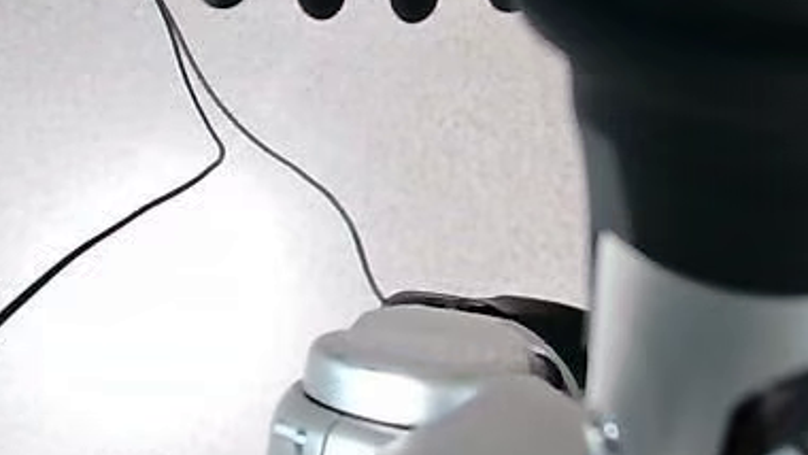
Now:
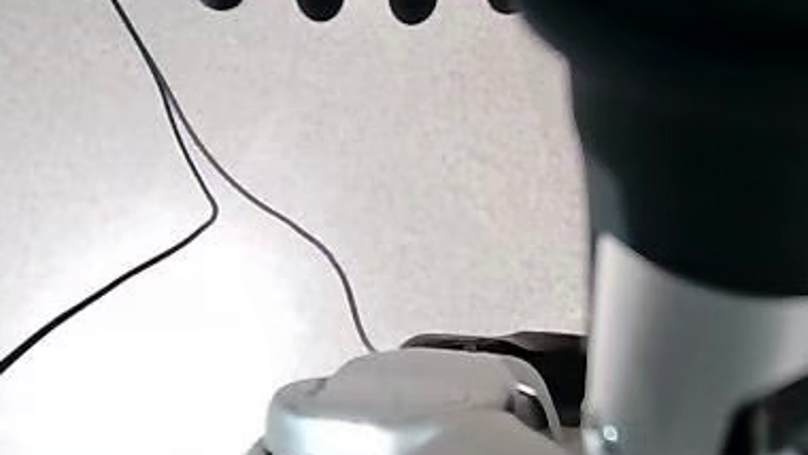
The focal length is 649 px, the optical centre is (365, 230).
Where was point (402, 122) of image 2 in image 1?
[404, 82]
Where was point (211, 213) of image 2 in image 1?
[218, 155]
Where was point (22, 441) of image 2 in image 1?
[20, 362]
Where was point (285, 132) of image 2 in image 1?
[288, 85]
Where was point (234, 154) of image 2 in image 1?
[237, 102]
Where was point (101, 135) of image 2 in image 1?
[107, 74]
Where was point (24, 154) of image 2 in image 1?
[32, 88]
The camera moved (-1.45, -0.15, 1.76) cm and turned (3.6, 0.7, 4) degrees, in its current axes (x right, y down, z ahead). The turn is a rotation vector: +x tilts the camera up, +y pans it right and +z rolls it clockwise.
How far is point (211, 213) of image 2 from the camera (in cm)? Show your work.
Same point in image 1: (218, 155)
Lens distortion: small
Corrected for the turn = (218, 155) rotated by (-3.6, -0.7, -4) degrees = (207, 207)
Parallax in y = 207 - 213 = -6 px, too small to triangulate
Depth by eye ~ 60.8 cm
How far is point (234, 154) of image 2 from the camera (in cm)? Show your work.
Same point in image 1: (237, 102)
Lens distortion: small
Corrected for the turn = (237, 102) rotated by (-3.6, -0.7, -4) degrees = (223, 153)
Parallax in x = 223 - 234 = -11 px
Pixels from centre = 223 - 365 = -142 px
Depth = (focal length * move right - pixels from centre * move ahead) / parallax = (649 * (-1.45) - (-142) * 1.76) / (-11) = (-941.05 - (-249.92)) / (-11) = -691.13 / (-11) = 62.8 cm
